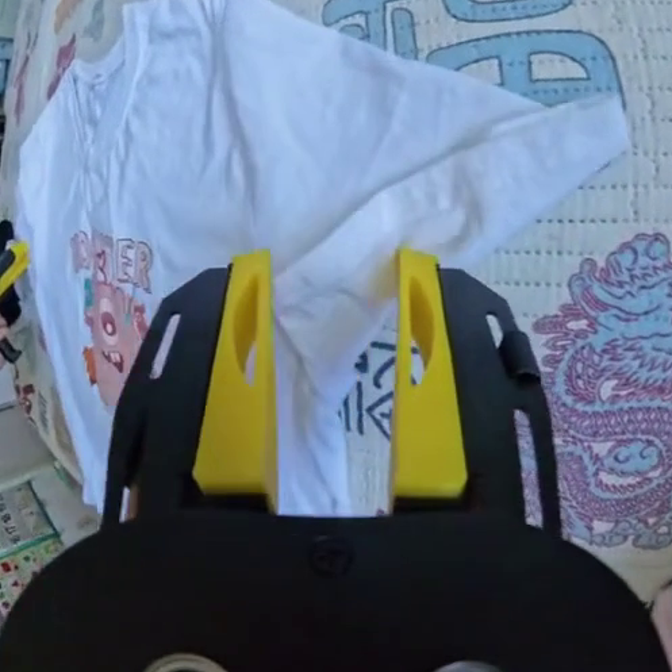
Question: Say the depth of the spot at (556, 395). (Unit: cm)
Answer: 14.1 cm

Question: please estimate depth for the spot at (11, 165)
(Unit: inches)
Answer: 19.3 in

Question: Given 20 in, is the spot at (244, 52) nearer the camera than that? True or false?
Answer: true

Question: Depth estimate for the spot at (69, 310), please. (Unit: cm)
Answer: 38.9 cm

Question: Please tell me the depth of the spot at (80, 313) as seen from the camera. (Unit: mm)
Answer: 368 mm

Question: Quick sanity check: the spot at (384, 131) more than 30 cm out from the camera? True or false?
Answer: false

